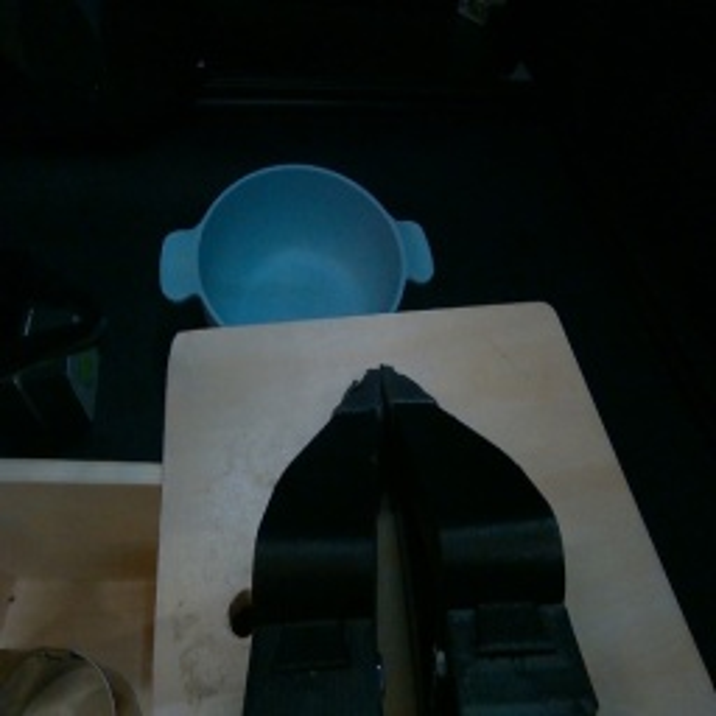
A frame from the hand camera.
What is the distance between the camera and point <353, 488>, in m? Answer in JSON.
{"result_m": 0.085}
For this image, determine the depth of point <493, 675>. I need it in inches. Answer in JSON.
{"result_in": 2.5}
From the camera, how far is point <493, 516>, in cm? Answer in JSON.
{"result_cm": 7.4}
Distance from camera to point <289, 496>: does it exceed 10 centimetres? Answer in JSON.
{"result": false}
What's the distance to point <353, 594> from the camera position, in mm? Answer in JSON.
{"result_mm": 70}
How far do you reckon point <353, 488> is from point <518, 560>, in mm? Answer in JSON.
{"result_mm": 31}
